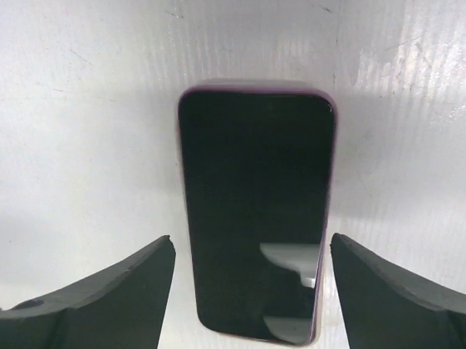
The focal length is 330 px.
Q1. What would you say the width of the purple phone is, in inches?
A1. 2.8 inches

